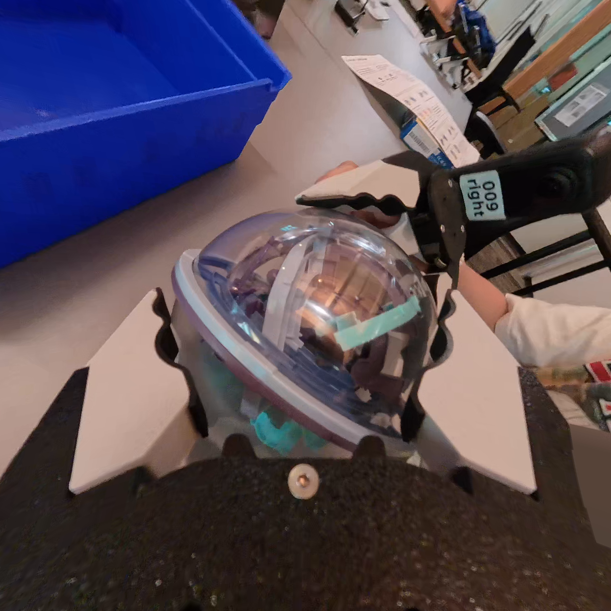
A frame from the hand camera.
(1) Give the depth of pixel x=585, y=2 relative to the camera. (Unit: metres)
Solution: 4.123
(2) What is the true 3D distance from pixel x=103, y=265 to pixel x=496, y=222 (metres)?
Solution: 1.195
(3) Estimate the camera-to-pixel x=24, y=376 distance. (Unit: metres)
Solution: 0.150
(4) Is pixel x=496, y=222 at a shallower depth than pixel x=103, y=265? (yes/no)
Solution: no
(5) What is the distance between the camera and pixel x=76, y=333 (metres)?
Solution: 0.169
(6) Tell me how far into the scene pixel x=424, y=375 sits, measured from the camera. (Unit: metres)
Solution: 0.077
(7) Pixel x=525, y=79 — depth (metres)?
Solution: 2.658
